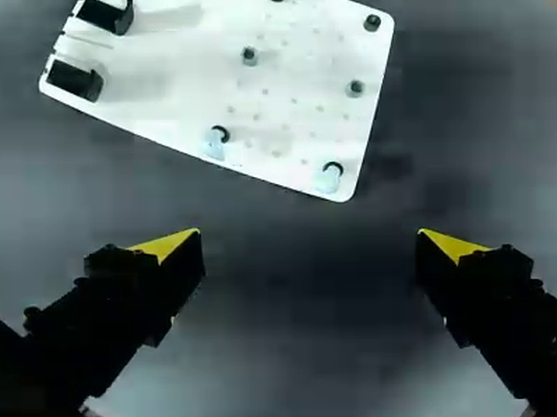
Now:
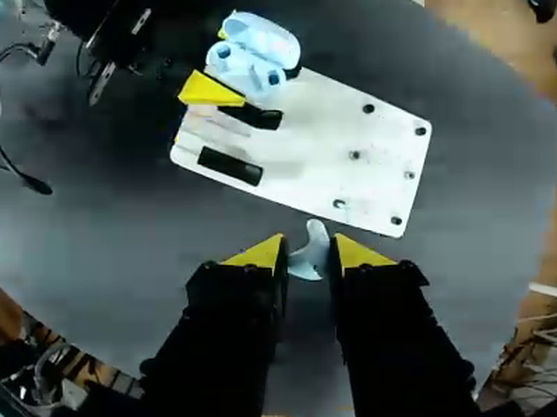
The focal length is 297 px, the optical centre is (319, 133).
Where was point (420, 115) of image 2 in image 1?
[373, 5]
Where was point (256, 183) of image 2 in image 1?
[92, 97]
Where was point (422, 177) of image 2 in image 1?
[383, 93]
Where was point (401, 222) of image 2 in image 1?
[345, 172]
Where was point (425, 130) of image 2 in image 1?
[379, 20]
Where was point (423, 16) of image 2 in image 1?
out of view
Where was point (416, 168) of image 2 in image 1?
[370, 79]
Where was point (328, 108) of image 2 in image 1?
out of view
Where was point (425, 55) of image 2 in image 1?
out of view
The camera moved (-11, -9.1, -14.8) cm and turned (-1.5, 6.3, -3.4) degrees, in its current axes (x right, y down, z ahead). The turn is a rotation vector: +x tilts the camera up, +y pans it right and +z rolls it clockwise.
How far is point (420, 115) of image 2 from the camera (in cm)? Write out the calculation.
Same point in image 1: (373, 5)
Lens distortion: too large to triangulate
Depth by eye ≈ 39.1 cm
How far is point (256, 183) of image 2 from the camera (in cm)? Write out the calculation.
Same point in image 1: (92, 97)
Lens distortion: too large to triangulate
Depth by eye ≈ 29.2 cm
